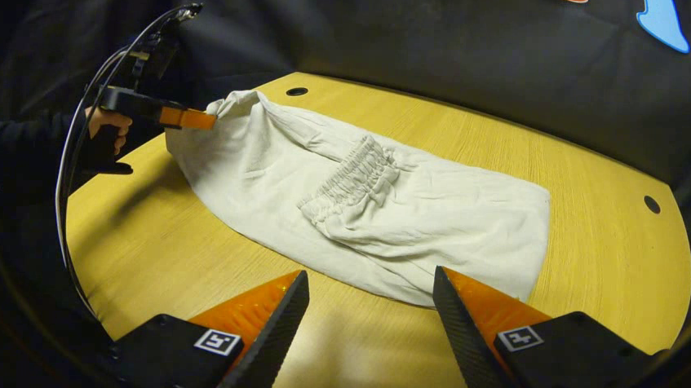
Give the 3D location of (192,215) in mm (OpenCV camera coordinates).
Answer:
(-241, 45, 363)

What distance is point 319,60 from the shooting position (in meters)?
0.660

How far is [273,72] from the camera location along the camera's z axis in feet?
2.591

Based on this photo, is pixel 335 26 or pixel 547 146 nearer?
pixel 547 146

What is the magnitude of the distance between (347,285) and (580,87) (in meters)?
0.589

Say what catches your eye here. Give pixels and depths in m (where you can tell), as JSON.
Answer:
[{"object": "gathered elastic waist", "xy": [348, 181], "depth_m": 0.317}, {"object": "cable", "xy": [88, 99]}, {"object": "yellow wooden table", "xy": [173, 250], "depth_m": 0.314}]

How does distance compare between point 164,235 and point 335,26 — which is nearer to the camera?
point 164,235

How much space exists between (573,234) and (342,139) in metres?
0.420

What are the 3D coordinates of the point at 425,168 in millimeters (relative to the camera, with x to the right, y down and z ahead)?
(119, -42, 375)

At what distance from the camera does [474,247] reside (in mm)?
233

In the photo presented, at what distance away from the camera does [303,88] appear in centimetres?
68.9

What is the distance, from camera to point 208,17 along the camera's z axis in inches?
25.63

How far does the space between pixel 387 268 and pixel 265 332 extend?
0.186 m

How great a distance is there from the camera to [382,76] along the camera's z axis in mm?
598

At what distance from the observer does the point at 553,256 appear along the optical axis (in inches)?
9.63

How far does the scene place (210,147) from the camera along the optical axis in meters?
0.415

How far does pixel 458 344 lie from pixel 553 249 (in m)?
0.267

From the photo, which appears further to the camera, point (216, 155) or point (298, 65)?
point (298, 65)
